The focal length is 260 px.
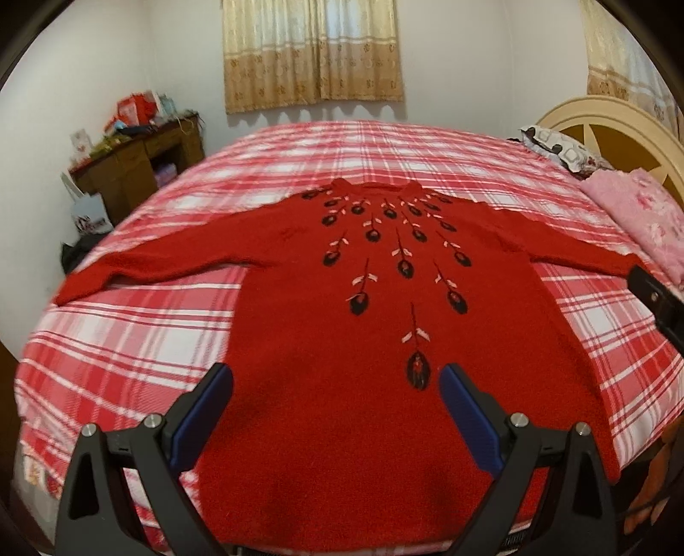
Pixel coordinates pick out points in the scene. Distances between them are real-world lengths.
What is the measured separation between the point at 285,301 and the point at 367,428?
0.141 m

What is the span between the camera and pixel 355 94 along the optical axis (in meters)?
1.662

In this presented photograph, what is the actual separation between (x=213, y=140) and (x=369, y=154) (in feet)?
6.911

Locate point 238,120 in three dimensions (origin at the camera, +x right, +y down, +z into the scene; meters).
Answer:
(-0.854, -1.535, 1.868)

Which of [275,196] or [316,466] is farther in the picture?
[275,196]

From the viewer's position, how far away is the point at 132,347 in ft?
0.705

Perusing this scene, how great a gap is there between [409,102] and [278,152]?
1.729m

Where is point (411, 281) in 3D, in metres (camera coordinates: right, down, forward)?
(0.080, -0.011, 0.263)

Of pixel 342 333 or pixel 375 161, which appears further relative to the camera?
pixel 375 161

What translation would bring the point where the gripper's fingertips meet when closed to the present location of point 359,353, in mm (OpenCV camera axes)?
(21, 15, 78)

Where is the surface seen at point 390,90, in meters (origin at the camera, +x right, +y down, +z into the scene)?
(0.450, -1.616, 1.606)

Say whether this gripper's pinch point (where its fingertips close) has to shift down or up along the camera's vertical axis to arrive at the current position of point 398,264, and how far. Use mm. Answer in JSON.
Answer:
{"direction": "up", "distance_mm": 66}

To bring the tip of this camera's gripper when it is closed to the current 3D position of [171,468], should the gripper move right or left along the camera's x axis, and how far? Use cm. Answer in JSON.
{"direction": "left", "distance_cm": 4.6}

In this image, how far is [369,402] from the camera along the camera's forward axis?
0.180 meters

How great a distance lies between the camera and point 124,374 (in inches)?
7.55

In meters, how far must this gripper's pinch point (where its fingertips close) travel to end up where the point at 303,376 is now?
0.078

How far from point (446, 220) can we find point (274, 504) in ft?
1.323

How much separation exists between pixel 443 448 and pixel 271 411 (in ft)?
0.421

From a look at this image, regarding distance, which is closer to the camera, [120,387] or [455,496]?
[455,496]

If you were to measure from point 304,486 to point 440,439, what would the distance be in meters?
0.100

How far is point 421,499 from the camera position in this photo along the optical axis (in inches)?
4.97

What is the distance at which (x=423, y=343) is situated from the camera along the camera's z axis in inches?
8.27

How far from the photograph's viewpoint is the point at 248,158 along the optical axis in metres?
0.666

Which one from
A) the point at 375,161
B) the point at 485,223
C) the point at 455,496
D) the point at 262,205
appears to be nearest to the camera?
the point at 455,496

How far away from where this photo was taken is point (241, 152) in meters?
0.760

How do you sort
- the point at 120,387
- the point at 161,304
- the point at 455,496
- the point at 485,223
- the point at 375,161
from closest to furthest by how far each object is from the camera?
the point at 455,496 < the point at 120,387 < the point at 161,304 < the point at 485,223 < the point at 375,161

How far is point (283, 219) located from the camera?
0.377 metres
